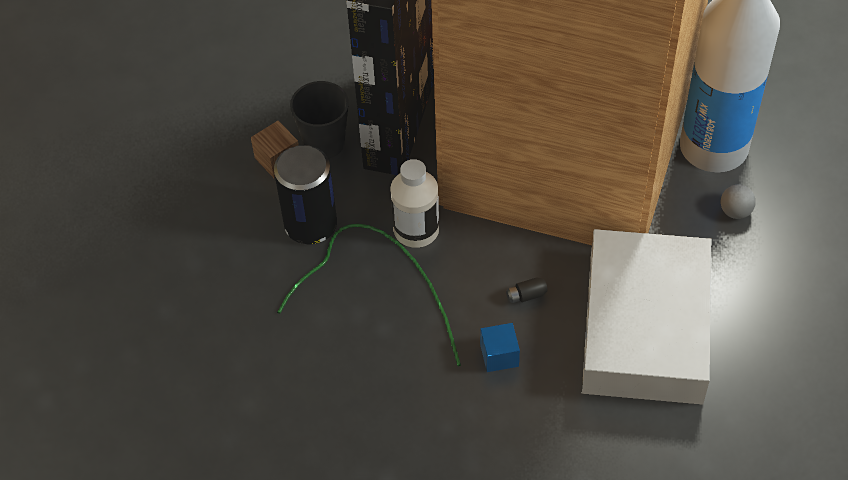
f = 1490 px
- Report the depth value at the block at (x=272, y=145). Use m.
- 1.9 metres.
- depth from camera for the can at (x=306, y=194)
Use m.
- 1.7 metres.
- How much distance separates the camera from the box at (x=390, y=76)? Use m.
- 1.7 metres.
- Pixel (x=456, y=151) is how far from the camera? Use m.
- 1.8 metres.
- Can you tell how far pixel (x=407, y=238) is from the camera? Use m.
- 1.8 metres.
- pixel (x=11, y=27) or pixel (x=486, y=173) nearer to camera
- Pixel (x=486, y=173).
